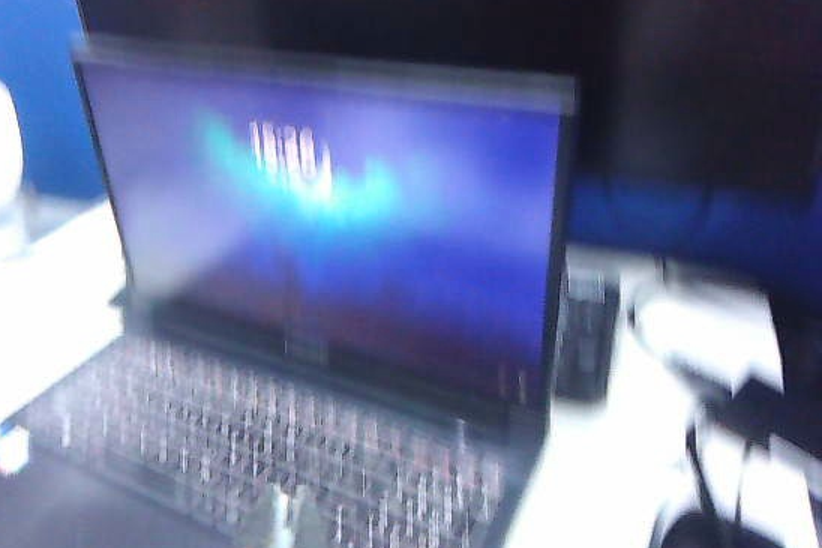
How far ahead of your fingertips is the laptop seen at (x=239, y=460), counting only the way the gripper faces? 23.6 centimeters forward.
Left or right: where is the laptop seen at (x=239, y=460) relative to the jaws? I'm going with left.
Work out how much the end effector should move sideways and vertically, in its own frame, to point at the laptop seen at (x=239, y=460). It's 6.8 centimeters left and 27.6 centimeters down in the gripper's frame.
